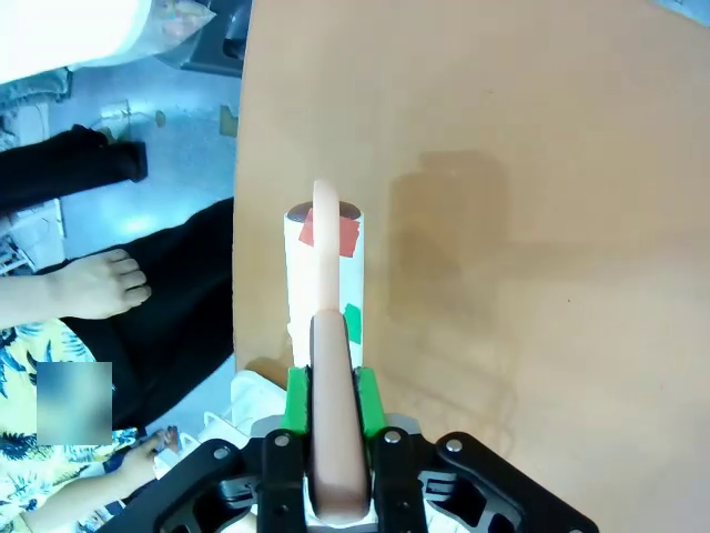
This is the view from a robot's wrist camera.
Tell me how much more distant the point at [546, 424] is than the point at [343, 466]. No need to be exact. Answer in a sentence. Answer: The difference in camera distance, the point at [546, 424] minus the point at [343, 466], is 0.18 meters.
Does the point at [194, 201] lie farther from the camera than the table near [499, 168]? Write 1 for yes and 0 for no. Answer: 1
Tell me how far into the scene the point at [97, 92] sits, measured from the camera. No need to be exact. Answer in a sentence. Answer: By my estimate, the point at [97, 92] is 1.76 meters from the camera.
